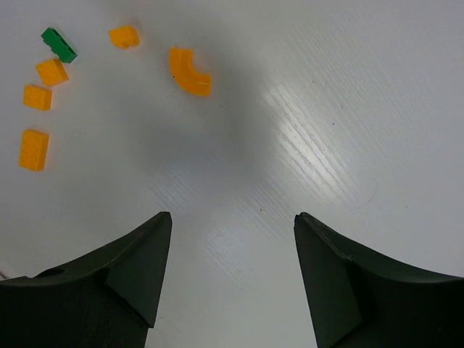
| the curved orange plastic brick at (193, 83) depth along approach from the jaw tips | 11.6 cm |
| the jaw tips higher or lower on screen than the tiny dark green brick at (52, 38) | lower |
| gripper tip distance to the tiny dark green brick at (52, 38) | 19.4 cm |
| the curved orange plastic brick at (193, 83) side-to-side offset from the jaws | left by 2.9 cm |
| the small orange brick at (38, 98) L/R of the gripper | left |
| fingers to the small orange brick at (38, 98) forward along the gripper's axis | 11.1 cm |
